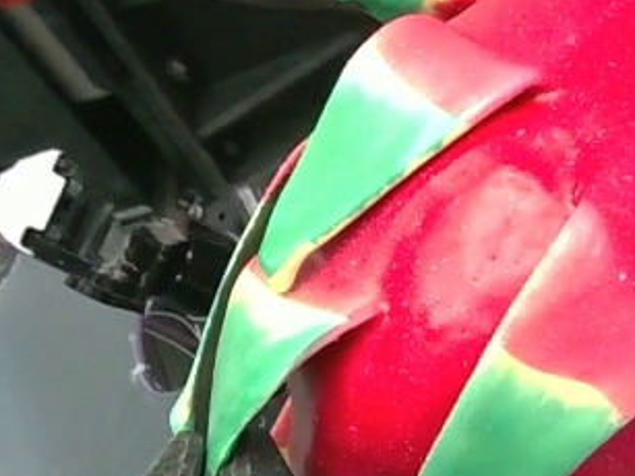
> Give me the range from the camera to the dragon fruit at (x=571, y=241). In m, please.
0.107 m.
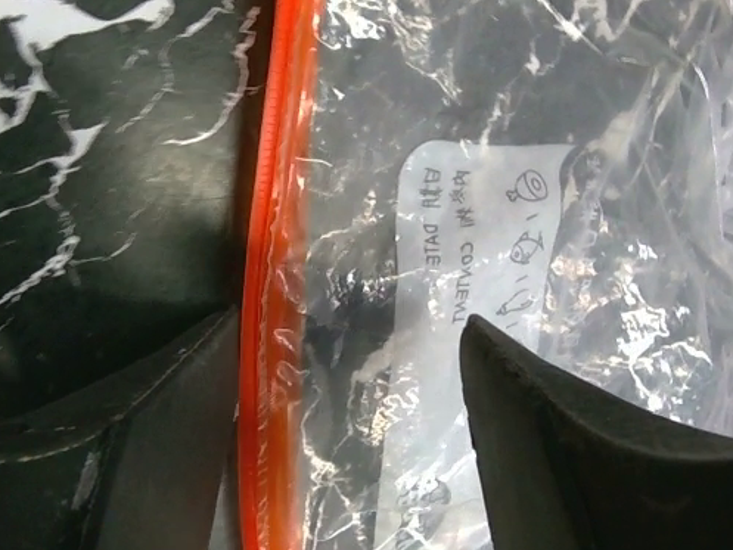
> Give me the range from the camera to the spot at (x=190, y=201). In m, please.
0.140 m.
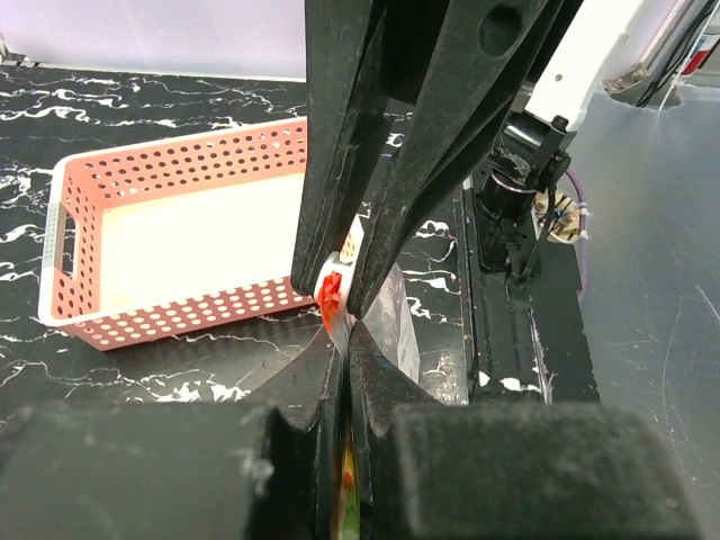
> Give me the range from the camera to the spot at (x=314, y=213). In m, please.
0.117 m.
